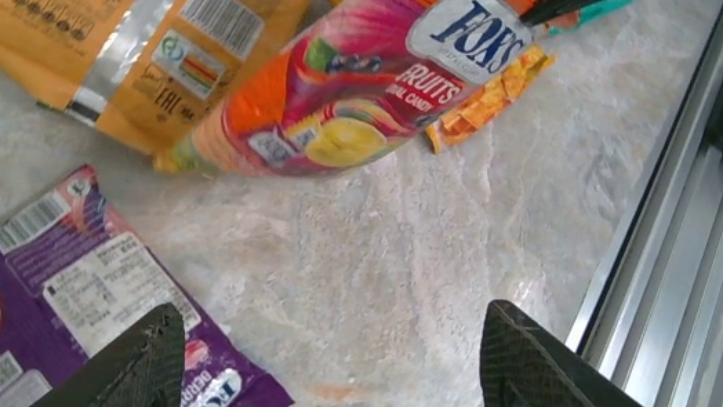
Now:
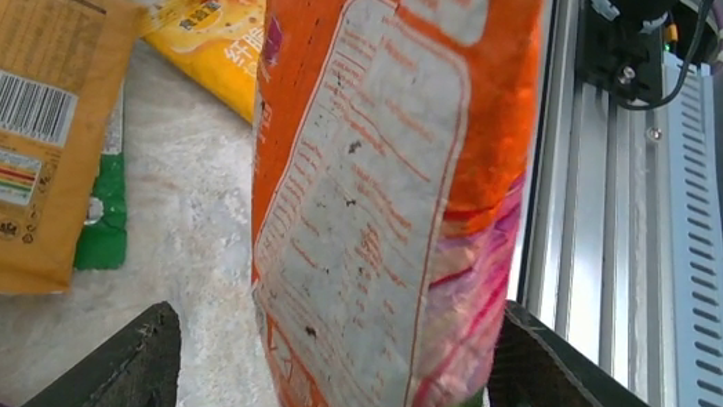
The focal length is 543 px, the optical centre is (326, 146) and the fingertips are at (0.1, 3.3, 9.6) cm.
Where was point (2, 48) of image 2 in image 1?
out of view
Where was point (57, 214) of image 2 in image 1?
[224, 114]
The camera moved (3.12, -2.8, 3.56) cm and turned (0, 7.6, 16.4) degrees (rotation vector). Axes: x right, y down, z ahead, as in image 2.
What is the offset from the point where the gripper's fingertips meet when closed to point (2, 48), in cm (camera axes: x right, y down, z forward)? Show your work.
In image 1: out of view, so can't triangulate
Estimated depth ≈ 26.4 cm
Right of the camera ≈ -16.0 cm
Down from the camera ≈ -4.8 cm
Offset = (right, down, depth) - fingertips = (-16.0, -4.8, 26.4) - (0.1, 3.3, 9.6) = (-16.1, -8.1, 16.8) cm
Between the fingers? no
